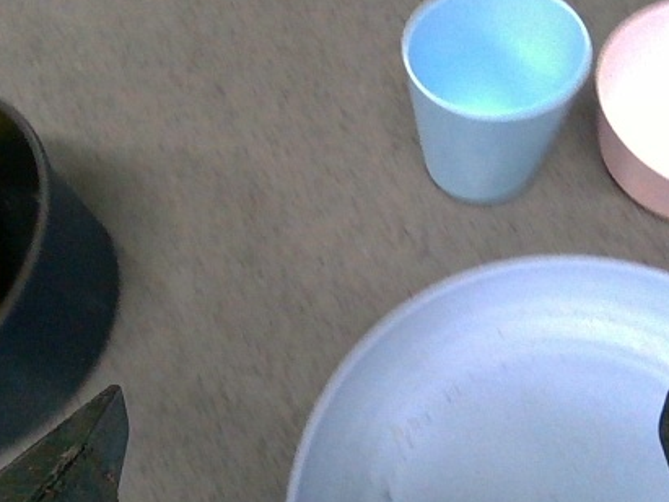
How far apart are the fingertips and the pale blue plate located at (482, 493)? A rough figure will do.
~183 millimetres

